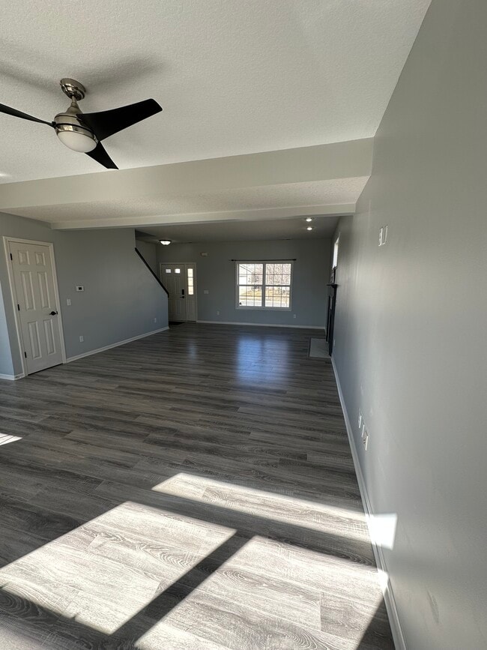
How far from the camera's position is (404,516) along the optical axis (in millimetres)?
1056

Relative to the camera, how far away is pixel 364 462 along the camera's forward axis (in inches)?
73.2

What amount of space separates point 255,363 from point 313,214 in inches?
104

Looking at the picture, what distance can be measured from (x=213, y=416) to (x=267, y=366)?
186 centimetres

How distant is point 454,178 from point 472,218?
198 millimetres

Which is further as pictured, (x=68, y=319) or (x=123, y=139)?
(x=68, y=319)

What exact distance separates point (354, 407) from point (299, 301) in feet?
19.1

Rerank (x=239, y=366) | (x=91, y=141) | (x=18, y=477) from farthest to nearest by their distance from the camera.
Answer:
1. (x=239, y=366)
2. (x=18, y=477)
3. (x=91, y=141)

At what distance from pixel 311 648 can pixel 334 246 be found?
615cm

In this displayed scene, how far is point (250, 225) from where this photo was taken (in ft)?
18.7

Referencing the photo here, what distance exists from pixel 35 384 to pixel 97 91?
378 cm

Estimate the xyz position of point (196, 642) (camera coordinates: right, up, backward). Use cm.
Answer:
(-20, -133, -110)

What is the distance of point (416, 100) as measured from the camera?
117 centimetres

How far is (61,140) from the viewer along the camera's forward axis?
1674mm

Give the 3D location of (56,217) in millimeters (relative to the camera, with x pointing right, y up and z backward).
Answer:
(-2776, 1602, -3910)

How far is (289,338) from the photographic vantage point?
22.0ft

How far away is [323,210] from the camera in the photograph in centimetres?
332

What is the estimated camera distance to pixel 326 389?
3.67 metres

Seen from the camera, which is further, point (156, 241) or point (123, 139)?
point (156, 241)

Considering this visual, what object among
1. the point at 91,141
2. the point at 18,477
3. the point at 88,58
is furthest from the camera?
the point at 18,477

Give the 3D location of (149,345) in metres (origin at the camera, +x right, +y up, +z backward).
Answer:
(-2.15, -0.48, -6.02)

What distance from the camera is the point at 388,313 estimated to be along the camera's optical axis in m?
1.44

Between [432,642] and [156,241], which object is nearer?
[432,642]
